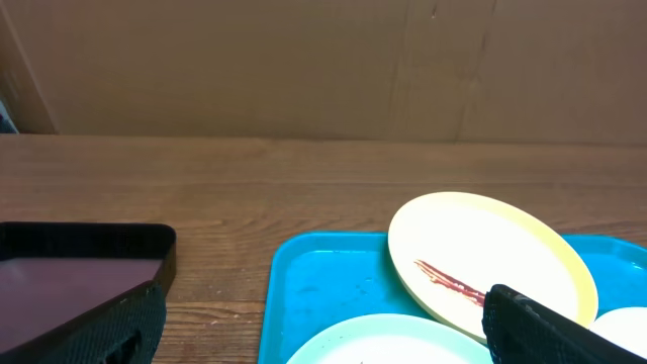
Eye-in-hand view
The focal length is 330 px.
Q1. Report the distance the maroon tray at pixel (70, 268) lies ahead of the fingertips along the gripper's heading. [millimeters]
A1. about 173 millimeters

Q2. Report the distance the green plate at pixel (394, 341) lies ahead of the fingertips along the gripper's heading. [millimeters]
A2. about 105 millimeters

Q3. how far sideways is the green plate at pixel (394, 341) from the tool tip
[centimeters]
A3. 5.6 centimeters to the right

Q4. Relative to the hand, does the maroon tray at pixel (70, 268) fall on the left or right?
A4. left

